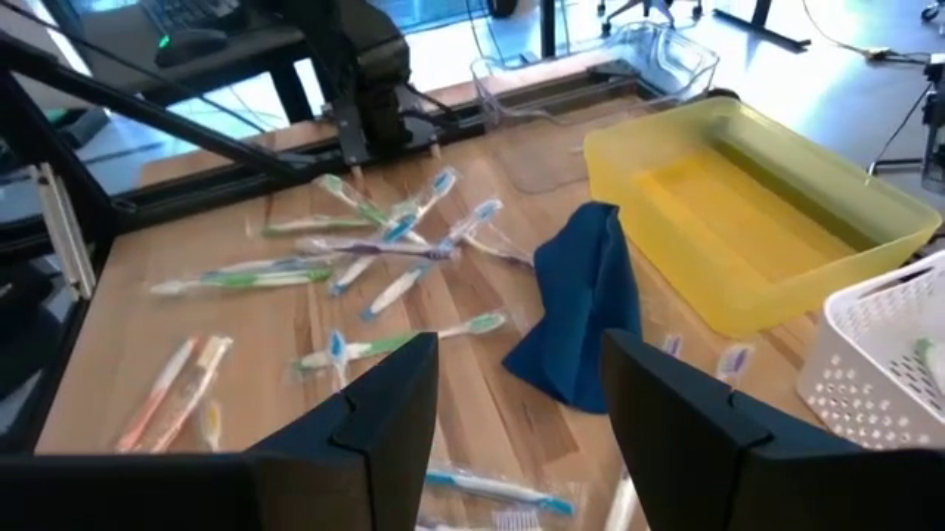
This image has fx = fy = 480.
Question: Hey, is the toothbrush located at (488, 208) within 0.2 metres of your fingertips right now? (yes/no)
Answer: no

